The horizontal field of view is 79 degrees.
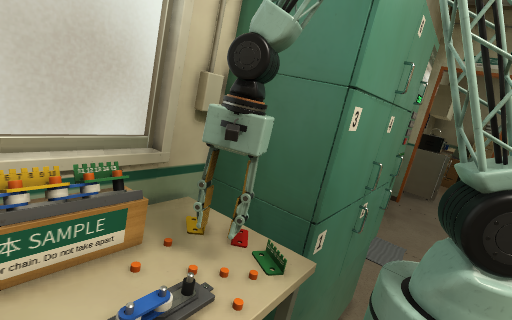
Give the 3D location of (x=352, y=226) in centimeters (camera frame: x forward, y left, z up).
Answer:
(132.1, -41.2, -28.4)

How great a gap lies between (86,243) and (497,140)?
73.2 cm

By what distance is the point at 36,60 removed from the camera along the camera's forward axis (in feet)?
2.156

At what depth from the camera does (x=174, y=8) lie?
0.848 m

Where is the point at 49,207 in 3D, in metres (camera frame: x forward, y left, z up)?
(0.526, 0.351, -0.081)

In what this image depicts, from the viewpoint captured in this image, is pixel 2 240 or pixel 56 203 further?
pixel 56 203

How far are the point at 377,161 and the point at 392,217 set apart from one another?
124.79 inches

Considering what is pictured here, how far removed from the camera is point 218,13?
946 mm

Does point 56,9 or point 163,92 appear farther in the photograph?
point 163,92

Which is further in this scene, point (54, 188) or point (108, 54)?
point (108, 54)

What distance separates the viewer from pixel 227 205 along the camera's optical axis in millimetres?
1093

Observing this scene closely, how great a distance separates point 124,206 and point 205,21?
23.22 inches

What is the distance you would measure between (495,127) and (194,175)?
842 millimetres

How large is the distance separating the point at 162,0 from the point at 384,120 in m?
0.884

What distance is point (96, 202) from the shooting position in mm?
592

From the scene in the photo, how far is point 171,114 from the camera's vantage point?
0.903m

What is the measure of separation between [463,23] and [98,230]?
721 mm

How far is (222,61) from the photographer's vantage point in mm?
1023

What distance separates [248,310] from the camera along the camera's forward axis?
1.873 ft

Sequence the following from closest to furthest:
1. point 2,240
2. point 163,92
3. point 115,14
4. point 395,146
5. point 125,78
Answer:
point 2,240
point 115,14
point 125,78
point 163,92
point 395,146

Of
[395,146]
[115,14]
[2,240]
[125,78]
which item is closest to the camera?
[2,240]

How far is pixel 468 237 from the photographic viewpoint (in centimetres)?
49.1

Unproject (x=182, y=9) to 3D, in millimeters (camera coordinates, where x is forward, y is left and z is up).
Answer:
(832, 197, 404)
